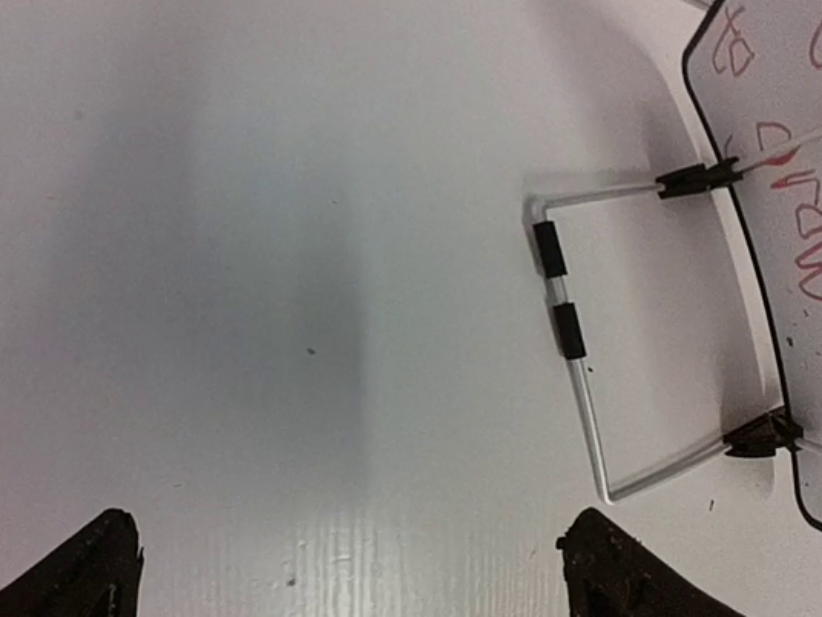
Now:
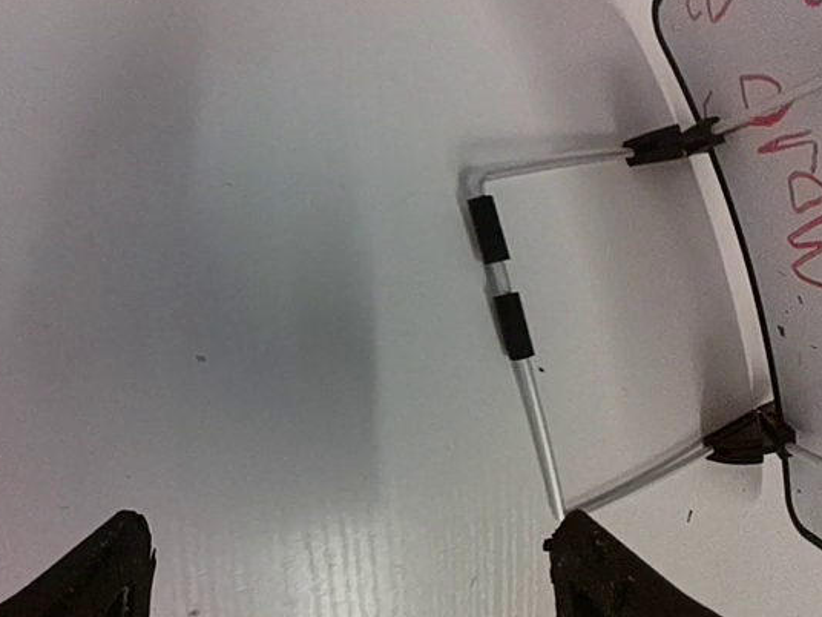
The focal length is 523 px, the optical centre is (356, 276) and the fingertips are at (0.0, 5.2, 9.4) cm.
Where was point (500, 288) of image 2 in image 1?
[559, 298]
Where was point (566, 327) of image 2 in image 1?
[611, 334]
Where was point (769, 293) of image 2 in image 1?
[779, 309]
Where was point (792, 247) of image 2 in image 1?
[798, 268]
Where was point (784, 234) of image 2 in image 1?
[792, 256]
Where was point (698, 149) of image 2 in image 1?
[719, 185]
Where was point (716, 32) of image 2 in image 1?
[738, 85]
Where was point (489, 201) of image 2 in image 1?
[551, 226]
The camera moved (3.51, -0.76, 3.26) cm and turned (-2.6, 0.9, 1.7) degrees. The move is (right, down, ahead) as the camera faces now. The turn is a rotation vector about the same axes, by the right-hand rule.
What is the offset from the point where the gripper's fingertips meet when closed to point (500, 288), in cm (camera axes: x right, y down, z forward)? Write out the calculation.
In image 1: (559, 298)
Lens distortion: too large to triangulate
Depth ≈ 21.1 cm
Right of the camera ≈ 6.0 cm
Down from the camera ≈ 0.5 cm
Offset = (right, down, depth) − fingertips = (6.0, 0.5, 21.1) − (0.0, 5.2, 9.4) = (6.0, -4.7, 11.7) cm
Would closing now pinch that exact spot? no
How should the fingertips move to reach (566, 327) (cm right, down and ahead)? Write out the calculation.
In image 1: (611, 334)
Lens distortion: too large to triangulate
Depth ≈ 21.4 cm
Right of the camera ≈ 9.1 cm
Down from the camera ≈ 2.2 cm
Offset = (right, down, depth) − fingertips = (9.1, 2.2, 21.4) − (0.0, 5.2, 9.4) = (9.1, -3.0, 12.0) cm
Would closing now pinch that exact spot? no
